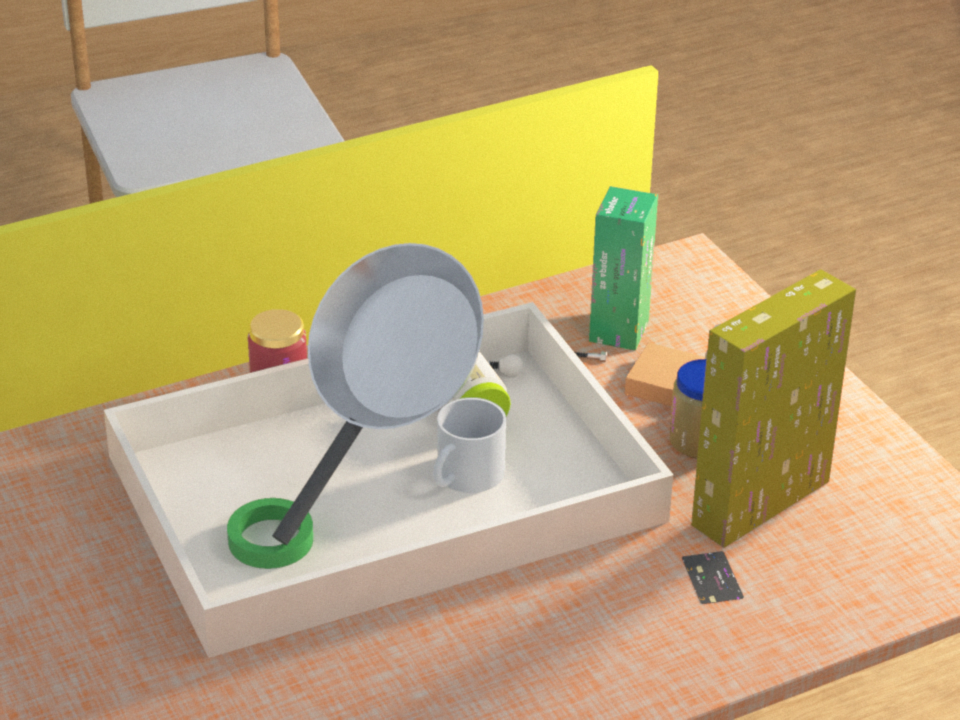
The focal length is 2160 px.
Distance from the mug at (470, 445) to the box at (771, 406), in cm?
Roughly 38 centimeters
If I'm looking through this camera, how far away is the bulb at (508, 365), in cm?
Roughly 290 centimeters
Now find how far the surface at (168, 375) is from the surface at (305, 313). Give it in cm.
Roughly 22 centimeters
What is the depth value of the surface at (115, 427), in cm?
Roughly 271 centimeters
